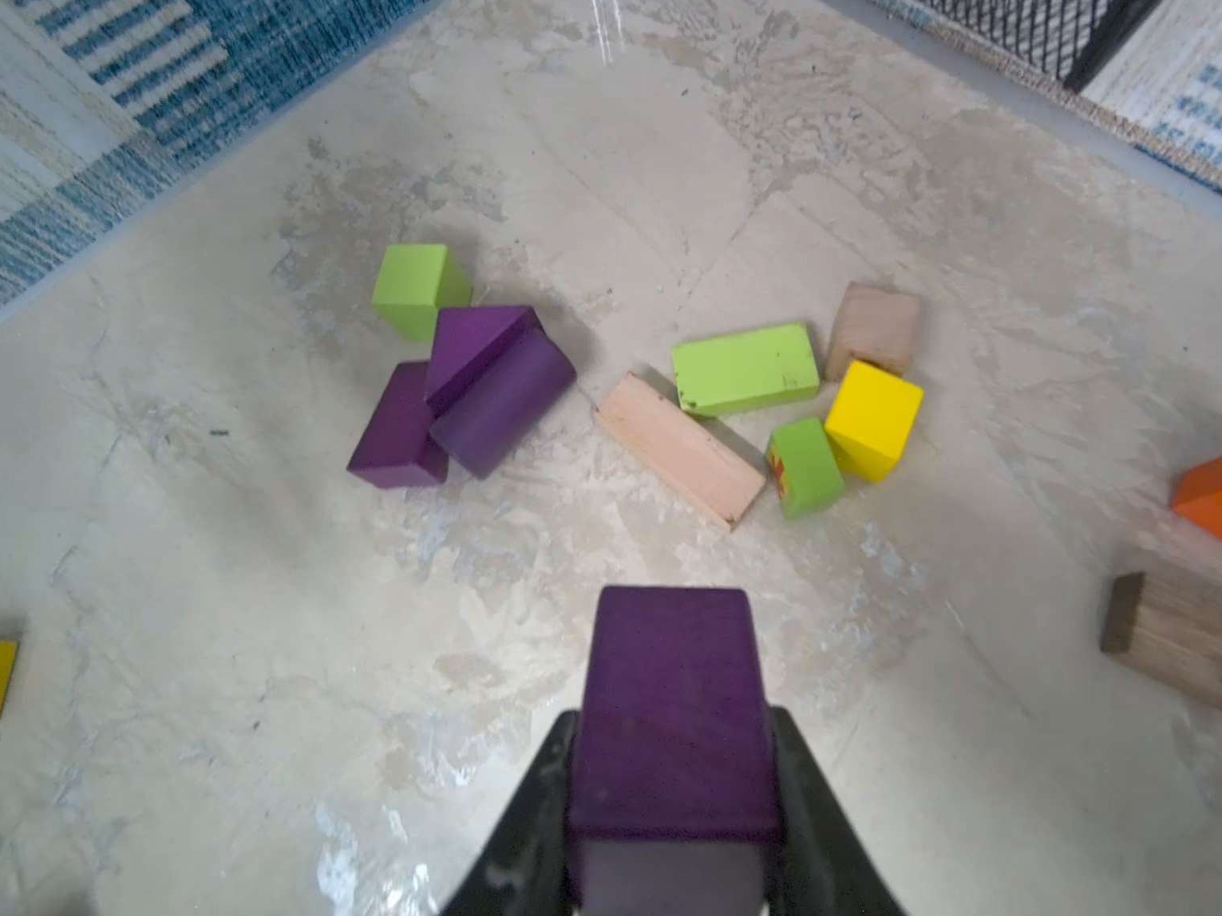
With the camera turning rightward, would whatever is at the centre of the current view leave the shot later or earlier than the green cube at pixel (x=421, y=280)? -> later
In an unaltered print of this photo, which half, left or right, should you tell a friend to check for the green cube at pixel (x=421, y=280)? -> left
